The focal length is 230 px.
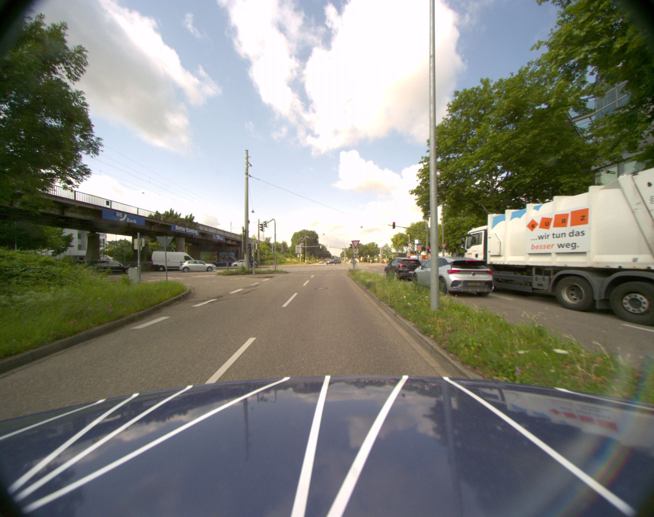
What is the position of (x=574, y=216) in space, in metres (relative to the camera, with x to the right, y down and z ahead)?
(7.04, -1.27, 6.57)

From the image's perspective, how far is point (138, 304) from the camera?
728cm

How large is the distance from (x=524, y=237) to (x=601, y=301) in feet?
10.2

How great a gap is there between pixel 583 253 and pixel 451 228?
153 ft

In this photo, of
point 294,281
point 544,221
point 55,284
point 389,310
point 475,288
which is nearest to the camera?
point 389,310

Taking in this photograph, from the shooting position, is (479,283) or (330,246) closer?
(479,283)

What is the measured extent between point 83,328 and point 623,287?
42.6 ft

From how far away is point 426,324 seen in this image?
4985mm

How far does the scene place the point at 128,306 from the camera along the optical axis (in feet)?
23.3

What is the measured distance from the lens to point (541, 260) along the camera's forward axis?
7.57 metres

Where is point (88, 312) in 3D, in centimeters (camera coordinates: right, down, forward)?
(-642, 137, 615)

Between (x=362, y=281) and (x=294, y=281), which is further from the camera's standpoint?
(x=294, y=281)

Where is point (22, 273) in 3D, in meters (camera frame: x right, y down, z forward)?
(-11.66, 0.47, 8.75)

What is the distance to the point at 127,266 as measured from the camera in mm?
24279

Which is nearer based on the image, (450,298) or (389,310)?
(450,298)

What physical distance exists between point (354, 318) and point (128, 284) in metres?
12.2

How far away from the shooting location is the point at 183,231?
33.9 meters

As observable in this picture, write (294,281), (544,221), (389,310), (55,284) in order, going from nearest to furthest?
(389,310)
(544,221)
(55,284)
(294,281)

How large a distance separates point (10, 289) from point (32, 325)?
18.6 ft

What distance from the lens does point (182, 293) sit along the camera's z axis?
1086cm

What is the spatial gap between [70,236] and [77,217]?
54518 millimetres

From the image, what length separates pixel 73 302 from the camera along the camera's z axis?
7.44 meters

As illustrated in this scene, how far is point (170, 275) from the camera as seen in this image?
23.3 m
